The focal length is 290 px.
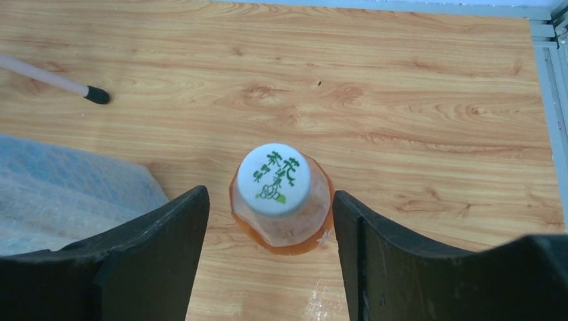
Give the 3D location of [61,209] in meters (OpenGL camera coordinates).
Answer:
(-0.139, -0.032, -0.180)

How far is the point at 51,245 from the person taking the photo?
193 mm

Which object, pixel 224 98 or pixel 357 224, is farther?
pixel 224 98

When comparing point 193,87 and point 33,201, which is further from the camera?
point 193,87

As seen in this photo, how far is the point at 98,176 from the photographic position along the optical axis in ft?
0.737

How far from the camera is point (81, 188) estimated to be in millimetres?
197

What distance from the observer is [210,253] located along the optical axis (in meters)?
0.318

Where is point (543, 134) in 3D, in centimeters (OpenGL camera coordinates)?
(31.9, 3.0, -34.6)

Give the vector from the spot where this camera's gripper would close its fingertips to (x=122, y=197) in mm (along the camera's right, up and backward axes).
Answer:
(-127, -15, -90)

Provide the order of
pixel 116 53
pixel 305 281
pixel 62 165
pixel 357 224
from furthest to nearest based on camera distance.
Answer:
pixel 116 53
pixel 305 281
pixel 62 165
pixel 357 224

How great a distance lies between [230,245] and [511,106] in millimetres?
385

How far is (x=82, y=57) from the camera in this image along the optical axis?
406mm

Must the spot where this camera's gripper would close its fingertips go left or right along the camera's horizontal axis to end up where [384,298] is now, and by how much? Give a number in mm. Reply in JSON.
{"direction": "right", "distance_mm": 32}

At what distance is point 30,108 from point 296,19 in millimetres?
385

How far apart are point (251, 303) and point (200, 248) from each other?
19.8cm

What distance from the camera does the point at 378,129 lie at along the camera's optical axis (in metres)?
0.355

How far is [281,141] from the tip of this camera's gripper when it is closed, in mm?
210

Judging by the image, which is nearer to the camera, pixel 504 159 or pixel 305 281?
pixel 305 281

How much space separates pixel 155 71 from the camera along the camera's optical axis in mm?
395

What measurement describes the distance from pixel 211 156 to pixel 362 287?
0.287 metres

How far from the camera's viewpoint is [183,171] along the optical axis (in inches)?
13.70

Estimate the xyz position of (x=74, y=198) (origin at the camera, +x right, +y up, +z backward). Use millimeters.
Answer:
(-137, -27, -189)

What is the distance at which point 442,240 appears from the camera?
313 millimetres

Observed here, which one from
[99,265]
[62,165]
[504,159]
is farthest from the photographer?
[504,159]

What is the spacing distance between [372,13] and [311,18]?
0.293 ft

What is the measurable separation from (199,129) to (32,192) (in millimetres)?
213

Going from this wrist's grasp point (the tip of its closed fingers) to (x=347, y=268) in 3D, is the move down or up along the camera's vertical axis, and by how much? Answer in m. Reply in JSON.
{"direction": "down", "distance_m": 0.025}
